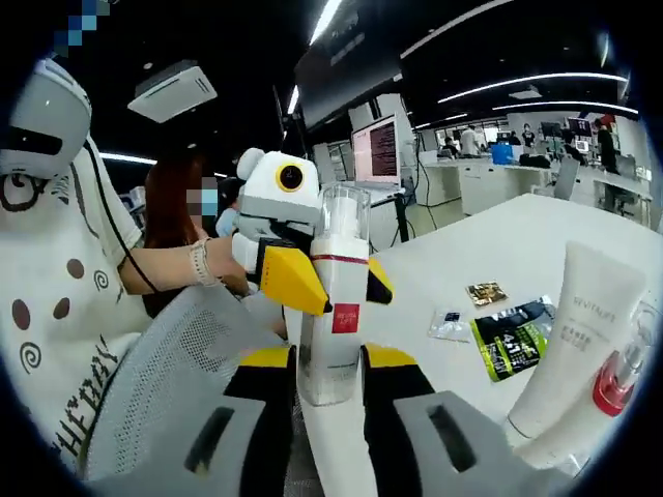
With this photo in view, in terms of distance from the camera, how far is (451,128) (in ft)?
13.891

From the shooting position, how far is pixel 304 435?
178 mm

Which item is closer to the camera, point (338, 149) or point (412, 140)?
point (412, 140)

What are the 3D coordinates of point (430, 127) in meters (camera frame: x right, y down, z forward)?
(2.560, -3.034, 4.437)

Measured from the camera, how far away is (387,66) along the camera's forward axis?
1.264ft

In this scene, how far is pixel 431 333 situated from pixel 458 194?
12.885 ft

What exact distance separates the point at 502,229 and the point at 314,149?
18.002 ft

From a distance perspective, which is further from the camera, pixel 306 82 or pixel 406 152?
pixel 406 152

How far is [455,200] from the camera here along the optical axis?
3.412 m

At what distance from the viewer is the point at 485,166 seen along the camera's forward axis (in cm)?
199.2

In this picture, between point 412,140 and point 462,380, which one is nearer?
point 462,380

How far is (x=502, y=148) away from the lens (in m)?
1.764

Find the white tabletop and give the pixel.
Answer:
[518, 249]

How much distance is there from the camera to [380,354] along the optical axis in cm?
9.1

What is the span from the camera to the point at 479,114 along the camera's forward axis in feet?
12.044

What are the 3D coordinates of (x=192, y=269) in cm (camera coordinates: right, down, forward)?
(-17.6, 2.7, 24.3)

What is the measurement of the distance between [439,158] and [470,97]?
2.619m

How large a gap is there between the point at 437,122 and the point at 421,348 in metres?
5.832
